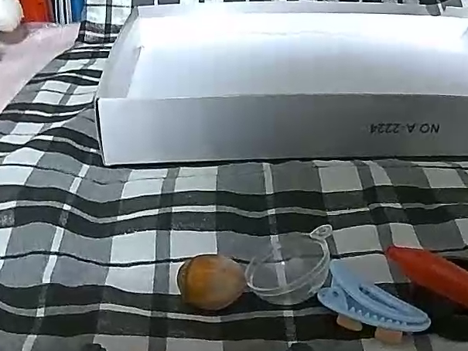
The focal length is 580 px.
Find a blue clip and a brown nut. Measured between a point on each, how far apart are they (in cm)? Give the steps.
Blue clip: pixel (373, 308), depth ≈ 17.7 cm
Brown nut: pixel (212, 281), depth ≈ 19.2 cm
Difference across the image ≈ 5.2 cm
Depth difference = 19.2 - 17.7 = 1.5 cm
Straight-line distance = √(difference across the image² + depth difference²) = √(5.2² + 1.5²) = 5.4 cm
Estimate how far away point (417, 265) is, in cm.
17.8
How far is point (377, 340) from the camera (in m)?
0.178
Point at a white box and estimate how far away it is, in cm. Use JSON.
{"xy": [357, 130], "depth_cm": 27.1}
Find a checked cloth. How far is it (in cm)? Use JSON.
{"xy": [63, 226], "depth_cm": 23.5}
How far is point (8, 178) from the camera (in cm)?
25.7
